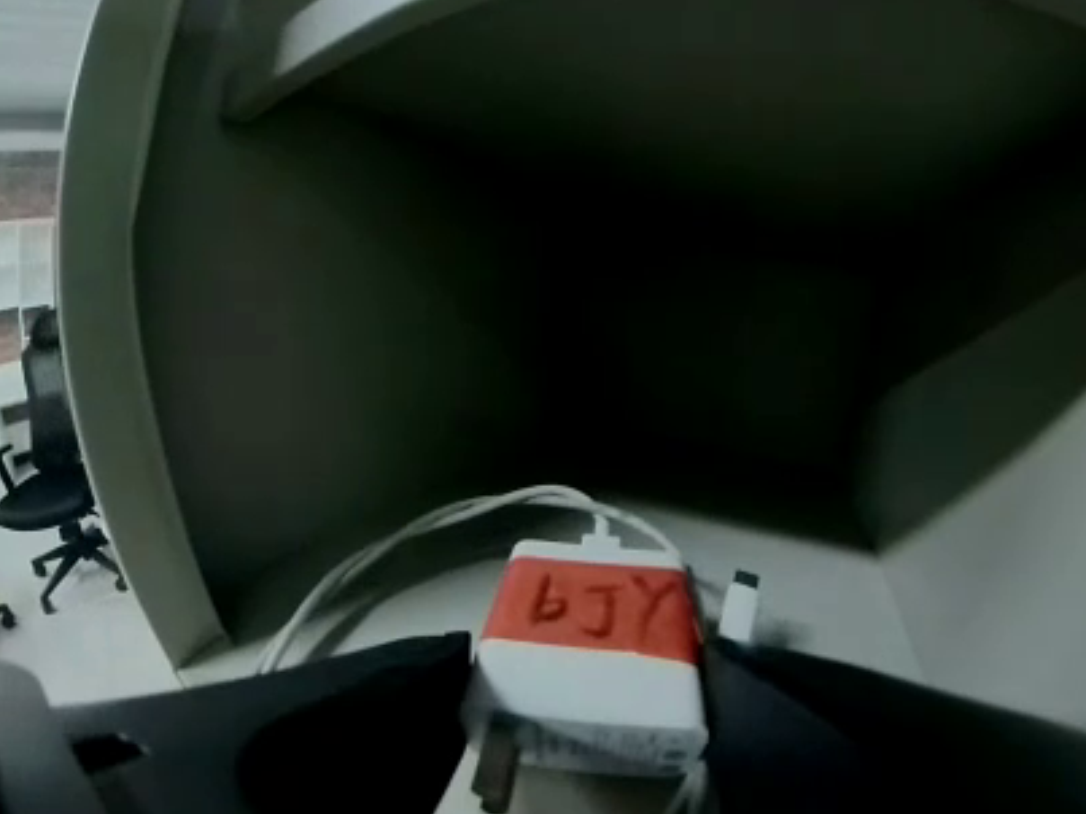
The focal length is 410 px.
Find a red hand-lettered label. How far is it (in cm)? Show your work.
Pixel: (545, 602)
Edge pixels: (496, 593), (694, 618)
Span in pixels = √((694 - 496)² + (618 - 593)²) = 200 px
Actual span ≈ 5.2 cm
Distance = focal length × actual span / span in pixels = 410 × 5.2 / 200 = 10.7 cm
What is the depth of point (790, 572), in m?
0.215
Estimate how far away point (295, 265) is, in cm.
12.6
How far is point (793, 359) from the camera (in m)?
0.365
